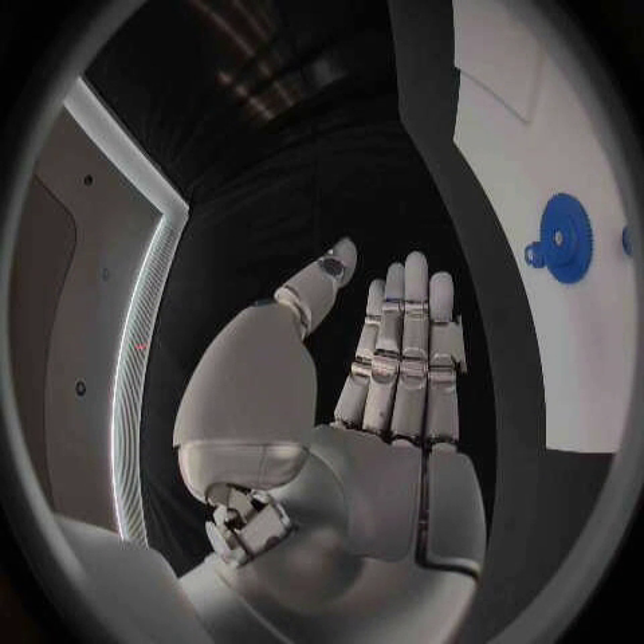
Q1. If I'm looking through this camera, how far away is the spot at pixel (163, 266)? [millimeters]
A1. ~1087 millimeters.

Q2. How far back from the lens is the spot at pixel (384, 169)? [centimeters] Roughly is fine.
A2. ~68 centimeters.

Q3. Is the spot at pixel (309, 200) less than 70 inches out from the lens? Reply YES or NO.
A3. YES.

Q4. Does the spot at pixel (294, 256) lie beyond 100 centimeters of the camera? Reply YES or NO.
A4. NO.

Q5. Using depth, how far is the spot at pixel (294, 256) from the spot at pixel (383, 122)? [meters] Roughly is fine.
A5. ~0.84 meters.

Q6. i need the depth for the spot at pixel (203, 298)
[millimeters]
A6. ~879 millimeters.

